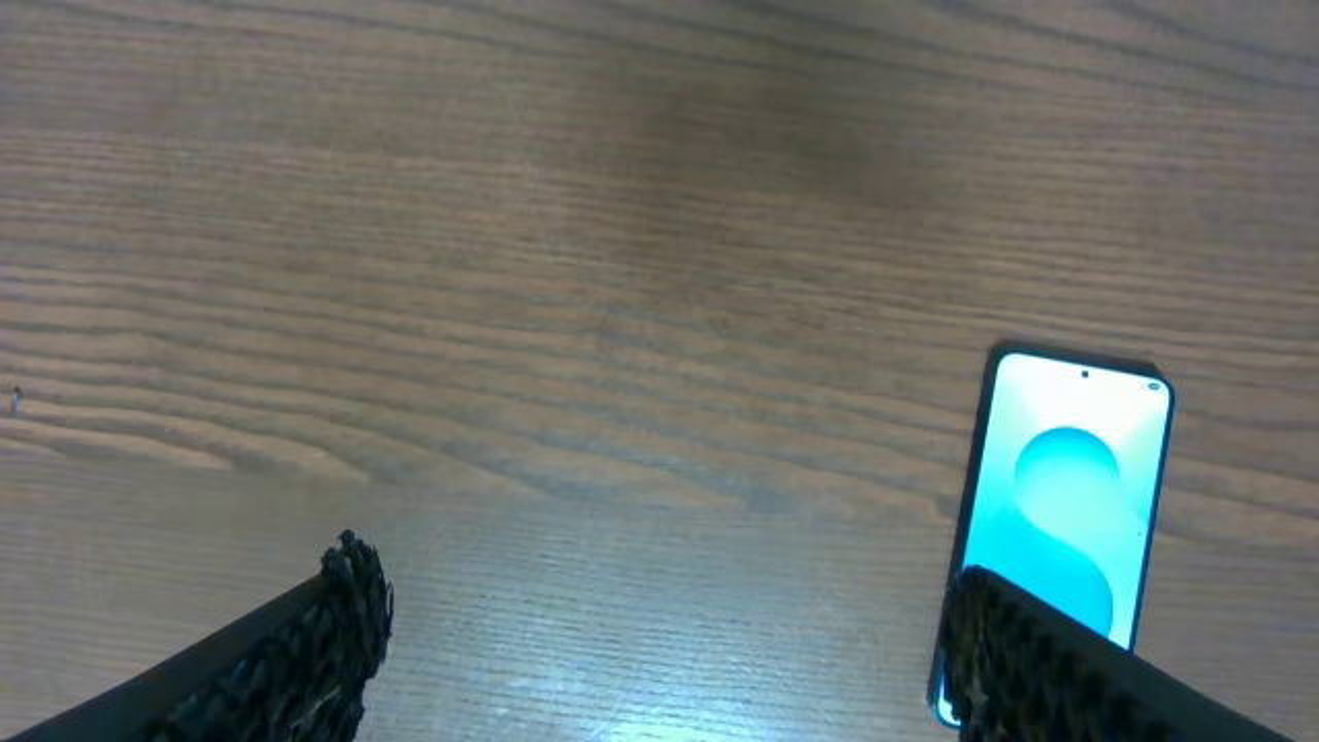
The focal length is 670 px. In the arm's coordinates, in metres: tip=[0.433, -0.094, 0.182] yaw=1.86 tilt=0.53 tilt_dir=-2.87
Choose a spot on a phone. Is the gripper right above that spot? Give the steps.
Phone: at (1074, 419)
Spot straight below the gripper: (656, 483)
Offset right in the picture: about 0.172 m
Offset up in the picture: about 0.027 m
Picture right, in the arm's axes = (cos(yaw), sin(yaw)) = (cos(1.86), sin(1.86)) = (-0.285, 0.958)
Picture up, in the arm's axes = (-sin(yaw), cos(yaw)) = (-0.958, -0.285)
Move = offset right * picture right + offset up * picture up = 0.172 * (-0.285, 0.958) + 0.027 * (-0.958, -0.285) = (-0.075, 0.157) m
Goal = tip + move = (0.433, -0.094) + (-0.075, 0.157) = (0.358, 0.063) m
Distance to move = sqrt((-0.075)^2 + 0.157^2) = 0.174 m
Lined up (within 0.02 m)? 0.174 >= 0.02, so no
